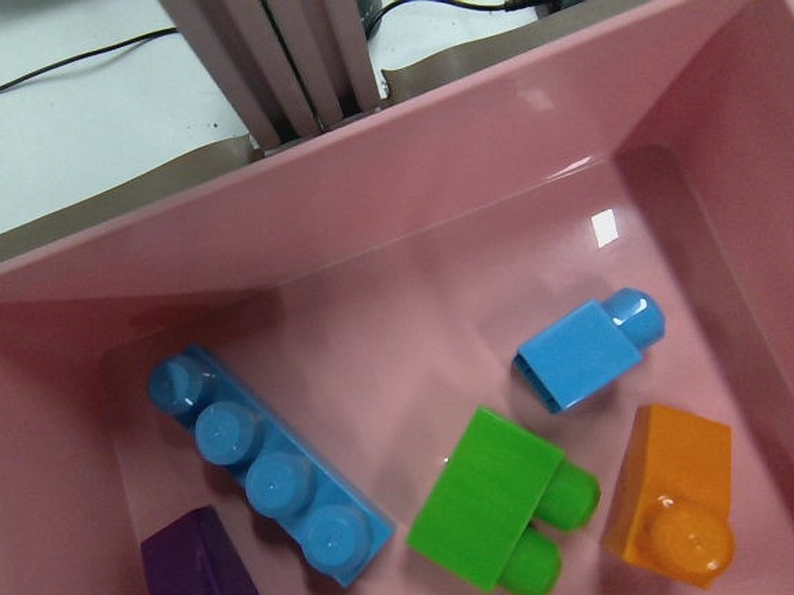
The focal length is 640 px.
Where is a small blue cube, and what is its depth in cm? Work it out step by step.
Position in the image: (596, 343)
Opposite edges: (571, 312), (615, 378)
Size in the image = √((615 − 571)² + (378 − 312)²) = 79 px
Physical size ≈ 3.2 cm
Distance = focal length × physical size ÷ size in the image = 640 × 3.2 ÷ 79 = 25.9 cm
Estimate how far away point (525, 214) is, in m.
0.304
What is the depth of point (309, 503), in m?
0.269
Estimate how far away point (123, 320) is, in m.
0.304
